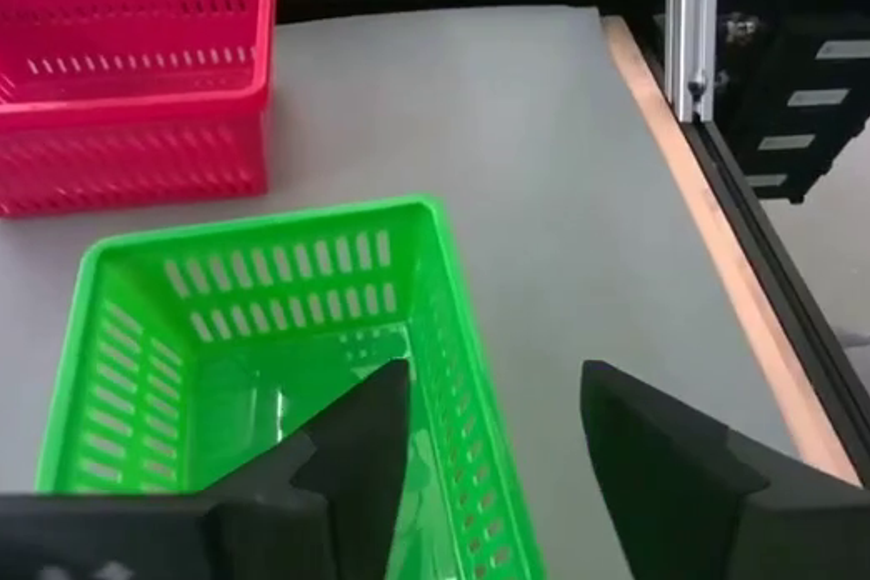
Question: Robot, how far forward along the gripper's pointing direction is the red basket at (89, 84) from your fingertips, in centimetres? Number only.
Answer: 21.0

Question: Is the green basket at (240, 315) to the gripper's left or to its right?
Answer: left

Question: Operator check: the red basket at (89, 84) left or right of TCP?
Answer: left

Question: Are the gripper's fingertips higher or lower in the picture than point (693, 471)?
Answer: higher

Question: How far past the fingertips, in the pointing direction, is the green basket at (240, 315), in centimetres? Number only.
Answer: 8.5

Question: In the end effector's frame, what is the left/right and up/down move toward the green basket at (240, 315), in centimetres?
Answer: 8.6 to the left, 2.1 down

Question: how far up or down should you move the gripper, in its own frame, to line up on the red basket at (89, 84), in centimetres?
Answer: 6.1 up

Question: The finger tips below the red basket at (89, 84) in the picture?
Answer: yes

